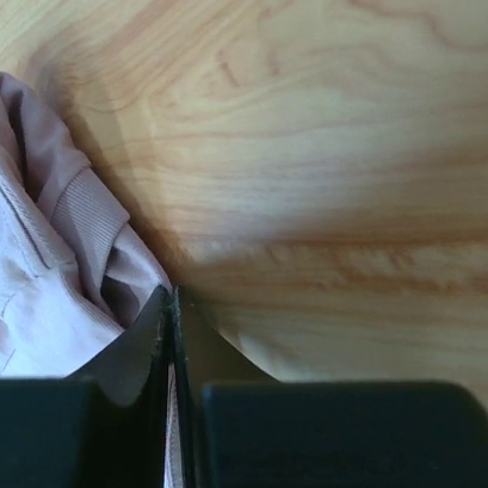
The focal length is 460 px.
Prompt: Measured only along the gripper's pointing direction, how far away from the fingertips is the dusty-pink t-shirt located at 26,249?
Response: approximately 15 millimetres

Prompt: How far do I need to slide sideways to line up with the dusty-pink t-shirt located at 26,249?
Response: left 49 millimetres

